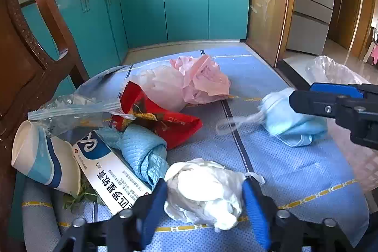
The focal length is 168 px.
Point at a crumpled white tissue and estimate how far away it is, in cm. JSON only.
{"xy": [202, 190], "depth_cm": 10.6}
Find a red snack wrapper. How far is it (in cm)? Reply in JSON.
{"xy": [156, 117], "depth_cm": 14.7}
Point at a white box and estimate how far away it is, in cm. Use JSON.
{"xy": [113, 174], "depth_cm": 13.9}
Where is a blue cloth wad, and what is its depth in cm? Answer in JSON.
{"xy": [145, 152], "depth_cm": 13.9}
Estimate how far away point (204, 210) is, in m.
0.108
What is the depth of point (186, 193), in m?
0.108
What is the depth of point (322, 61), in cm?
22.8
